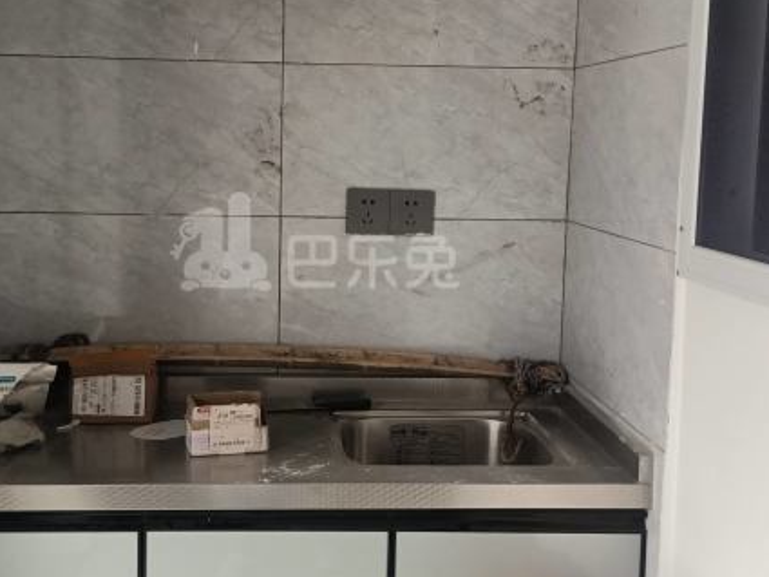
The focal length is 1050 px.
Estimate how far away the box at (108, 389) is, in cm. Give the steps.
Edges: (70, 384), (159, 384)
Real span ≈ 16.6 cm
Span in pixels = 159 - 70 = 89 px
Distance = focal length · real span / span in pixels = 1050 · 16.6 / 89 = 195.8 cm
